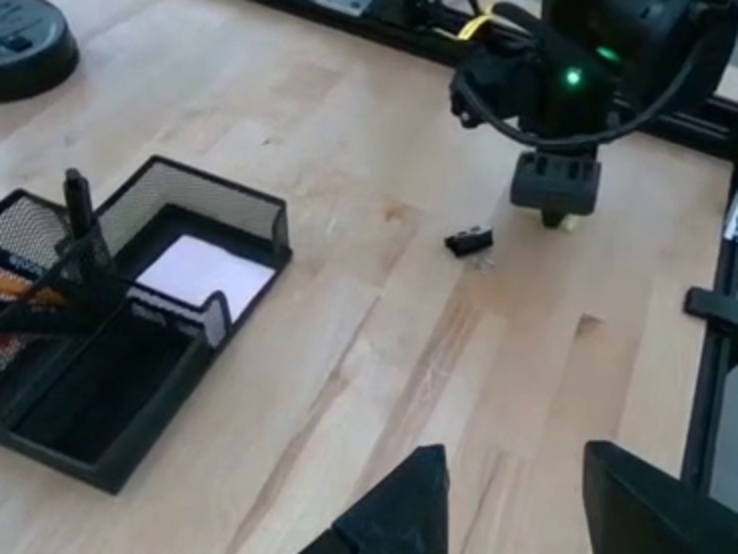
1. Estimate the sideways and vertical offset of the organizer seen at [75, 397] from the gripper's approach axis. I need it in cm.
left 23.4cm, then down 10.0cm
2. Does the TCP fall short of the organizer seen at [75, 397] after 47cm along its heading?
no
